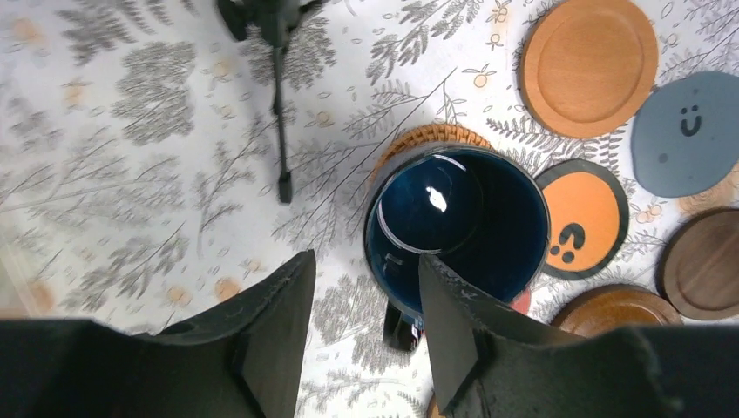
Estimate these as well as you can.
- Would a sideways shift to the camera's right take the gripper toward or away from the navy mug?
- Toward
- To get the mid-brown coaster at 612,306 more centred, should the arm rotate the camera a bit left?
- No
